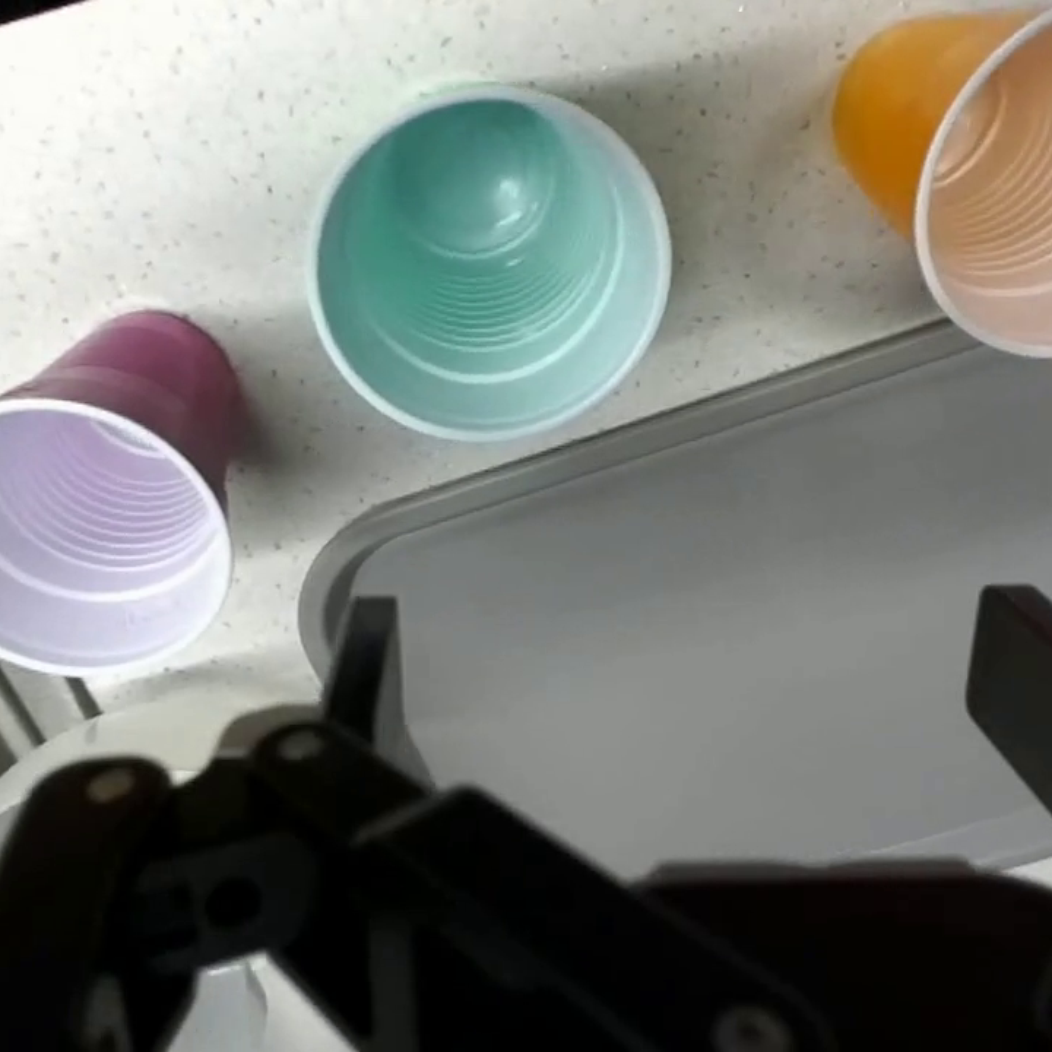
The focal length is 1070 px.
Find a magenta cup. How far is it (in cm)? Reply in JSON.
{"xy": [63, 528], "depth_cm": 35.8}
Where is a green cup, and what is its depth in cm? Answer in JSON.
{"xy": [493, 238], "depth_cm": 38.3}
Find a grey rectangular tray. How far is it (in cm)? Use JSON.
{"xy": [687, 589], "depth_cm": 46.2}
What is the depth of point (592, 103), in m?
0.36
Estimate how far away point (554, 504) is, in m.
0.44
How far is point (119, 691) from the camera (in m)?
0.47
